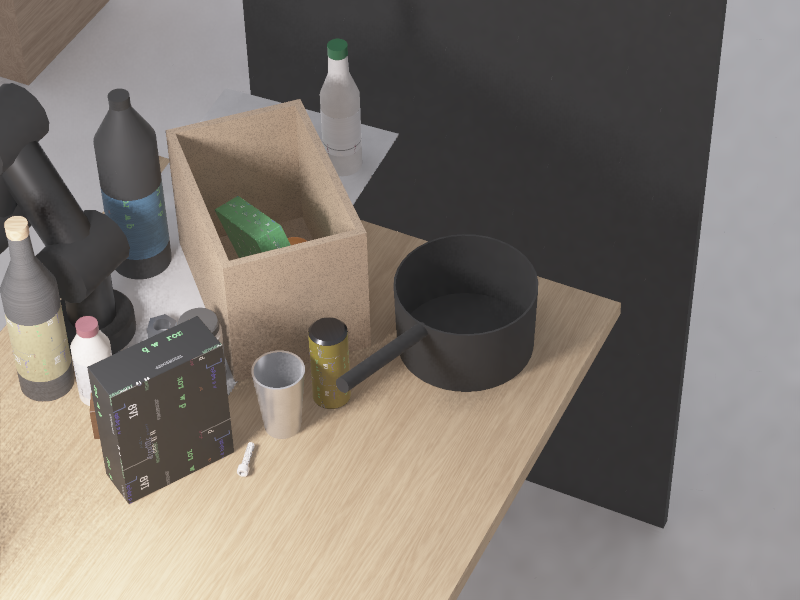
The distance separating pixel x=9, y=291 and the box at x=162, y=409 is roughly 1 foot.
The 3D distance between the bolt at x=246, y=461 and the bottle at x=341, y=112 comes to 2 feet.
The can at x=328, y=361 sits 9 feet from the camera.
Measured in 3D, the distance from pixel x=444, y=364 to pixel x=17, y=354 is 2 feet.
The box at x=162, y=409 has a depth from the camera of 9 feet.
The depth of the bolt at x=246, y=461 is 9 feet.
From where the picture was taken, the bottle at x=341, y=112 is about 10 feet away.
